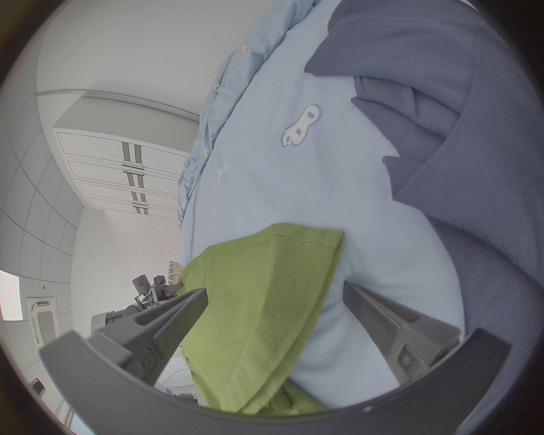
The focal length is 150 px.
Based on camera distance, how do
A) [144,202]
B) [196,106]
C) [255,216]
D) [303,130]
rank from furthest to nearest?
1. [144,202]
2. [196,106]
3. [255,216]
4. [303,130]

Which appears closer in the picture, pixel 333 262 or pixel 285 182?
pixel 333 262

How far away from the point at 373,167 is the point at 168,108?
5.938 ft

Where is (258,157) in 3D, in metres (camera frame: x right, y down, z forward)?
(-0.016, -0.077, 0.180)

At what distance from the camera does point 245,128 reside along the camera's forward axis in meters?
0.243

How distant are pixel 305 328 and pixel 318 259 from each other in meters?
0.050

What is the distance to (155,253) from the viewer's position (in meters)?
2.099

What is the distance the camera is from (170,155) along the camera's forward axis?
42.36 inches

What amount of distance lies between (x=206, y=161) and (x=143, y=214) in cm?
220.6

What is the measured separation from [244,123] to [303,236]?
0.259 meters

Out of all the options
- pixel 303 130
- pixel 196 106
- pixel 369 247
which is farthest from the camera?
pixel 196 106

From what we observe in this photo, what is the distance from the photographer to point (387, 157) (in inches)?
2.51

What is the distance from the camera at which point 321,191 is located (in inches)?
3.90

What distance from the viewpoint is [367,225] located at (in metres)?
0.072

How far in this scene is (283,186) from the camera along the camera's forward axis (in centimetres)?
13.3

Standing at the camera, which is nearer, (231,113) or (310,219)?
(310,219)

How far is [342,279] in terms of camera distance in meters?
0.077

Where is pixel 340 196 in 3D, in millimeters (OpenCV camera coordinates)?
(44, -14, 87)

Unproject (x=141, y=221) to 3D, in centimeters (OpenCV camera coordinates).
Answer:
(-208.3, 5.0, 187.5)

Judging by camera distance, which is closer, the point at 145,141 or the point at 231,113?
the point at 231,113

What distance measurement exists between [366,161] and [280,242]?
81mm

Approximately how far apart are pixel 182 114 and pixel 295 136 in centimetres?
170.8

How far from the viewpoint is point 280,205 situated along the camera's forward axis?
131 mm
